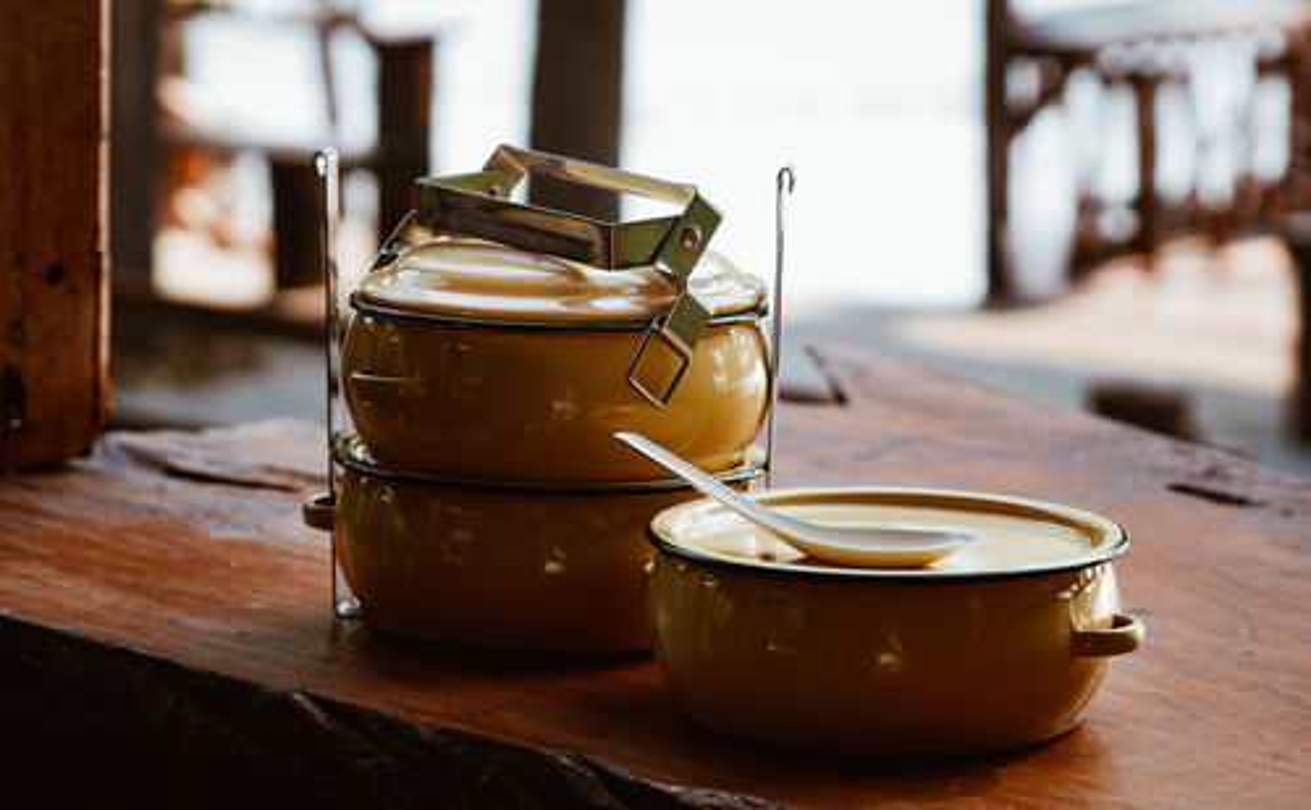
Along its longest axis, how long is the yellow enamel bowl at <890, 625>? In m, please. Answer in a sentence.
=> A ruler laid along the yellow enamel bowl at <890, 625> would read about 0.148 metres.
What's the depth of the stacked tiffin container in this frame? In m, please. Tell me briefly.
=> The depth at the stacked tiffin container is 0.879 metres.
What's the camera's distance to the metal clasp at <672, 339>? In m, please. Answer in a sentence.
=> The metal clasp at <672, 339> appears at a camera distance of 0.874 metres.
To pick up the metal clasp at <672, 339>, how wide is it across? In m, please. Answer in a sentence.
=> The span of the metal clasp at <672, 339> from edge to edge is 0.017 metres.
